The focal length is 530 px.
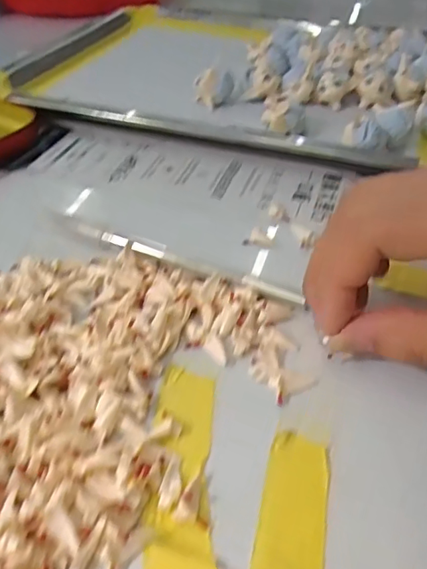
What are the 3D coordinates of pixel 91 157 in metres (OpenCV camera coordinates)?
(-0.078, -0.081, 0.332)

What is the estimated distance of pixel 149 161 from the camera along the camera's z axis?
0.327m

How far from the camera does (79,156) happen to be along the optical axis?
0.332 meters

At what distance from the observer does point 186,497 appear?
15.9 centimetres

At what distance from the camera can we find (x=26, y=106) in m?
0.349

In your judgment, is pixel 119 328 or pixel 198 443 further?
pixel 119 328

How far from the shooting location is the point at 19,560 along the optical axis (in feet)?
0.460

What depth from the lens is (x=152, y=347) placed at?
20.4cm

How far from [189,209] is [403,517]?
0.185 m

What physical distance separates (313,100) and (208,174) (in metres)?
0.119

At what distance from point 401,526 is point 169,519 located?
0.229ft

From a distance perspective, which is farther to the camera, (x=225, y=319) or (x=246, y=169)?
(x=246, y=169)

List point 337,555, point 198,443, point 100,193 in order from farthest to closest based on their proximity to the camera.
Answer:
point 100,193 > point 198,443 > point 337,555

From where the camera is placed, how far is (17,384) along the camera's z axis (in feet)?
0.599

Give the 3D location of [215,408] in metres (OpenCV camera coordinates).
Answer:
(0.001, 0.044, 0.190)

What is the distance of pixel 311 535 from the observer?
158 mm

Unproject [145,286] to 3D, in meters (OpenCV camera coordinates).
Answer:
(-0.030, 0.001, 0.231)

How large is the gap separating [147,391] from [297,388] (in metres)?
0.055

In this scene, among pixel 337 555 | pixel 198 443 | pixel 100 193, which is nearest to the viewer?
pixel 337 555

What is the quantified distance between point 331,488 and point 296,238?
12.9 centimetres

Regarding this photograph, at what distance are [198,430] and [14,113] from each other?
270mm

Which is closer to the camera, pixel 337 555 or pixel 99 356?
pixel 337 555

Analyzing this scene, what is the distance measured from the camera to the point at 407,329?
0.185 meters
